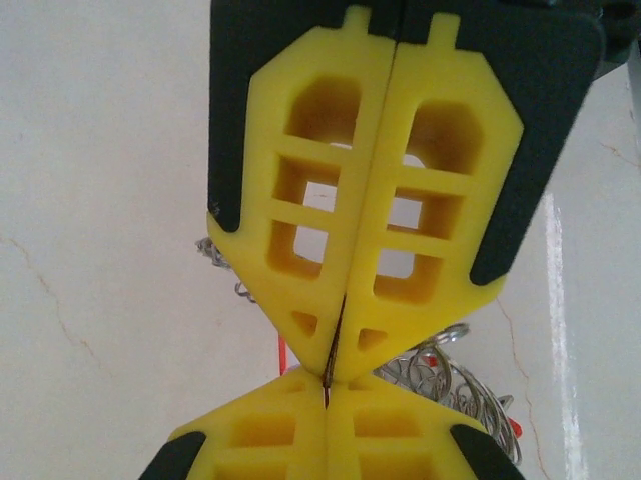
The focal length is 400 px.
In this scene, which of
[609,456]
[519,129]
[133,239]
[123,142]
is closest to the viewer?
[519,129]

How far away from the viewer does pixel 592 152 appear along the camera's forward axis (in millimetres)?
243

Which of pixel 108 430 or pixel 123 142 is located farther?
pixel 123 142

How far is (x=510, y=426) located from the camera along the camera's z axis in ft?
0.662

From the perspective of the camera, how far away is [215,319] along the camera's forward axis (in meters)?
0.252

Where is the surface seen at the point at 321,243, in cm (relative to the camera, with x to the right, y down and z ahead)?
(0.0, 0.3, 25.0)

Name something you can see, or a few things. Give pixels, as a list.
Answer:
- keyring (441, 378)
- red-tagged keys (283, 352)

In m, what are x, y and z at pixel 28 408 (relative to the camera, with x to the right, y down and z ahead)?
(-0.193, 0.112, 0.257)

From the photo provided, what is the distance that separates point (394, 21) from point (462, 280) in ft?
0.132

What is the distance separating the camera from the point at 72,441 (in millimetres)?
245

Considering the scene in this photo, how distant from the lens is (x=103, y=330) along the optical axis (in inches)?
10.38

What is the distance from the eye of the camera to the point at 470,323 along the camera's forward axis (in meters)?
0.225

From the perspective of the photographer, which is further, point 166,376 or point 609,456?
point 166,376

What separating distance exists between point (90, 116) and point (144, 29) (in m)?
0.092

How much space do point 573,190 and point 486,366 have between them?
120 mm

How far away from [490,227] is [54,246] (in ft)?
1.055

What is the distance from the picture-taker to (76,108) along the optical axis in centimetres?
32.7

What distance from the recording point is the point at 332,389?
0.077m
